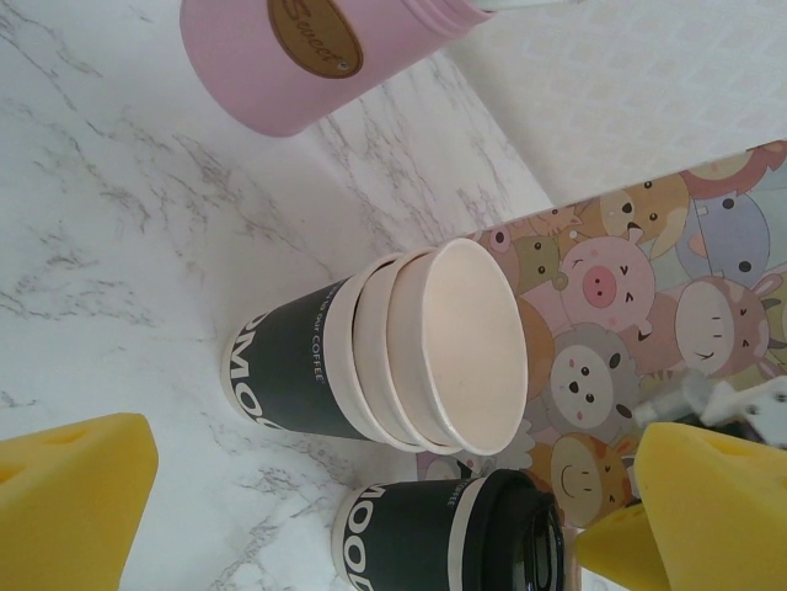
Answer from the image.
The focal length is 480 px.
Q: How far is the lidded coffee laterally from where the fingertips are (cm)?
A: Right by 2.0 centimeters
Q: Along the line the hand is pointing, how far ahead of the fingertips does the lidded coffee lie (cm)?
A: 8.0 centimeters
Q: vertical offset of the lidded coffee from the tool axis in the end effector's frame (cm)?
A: Down by 15.5 centimeters
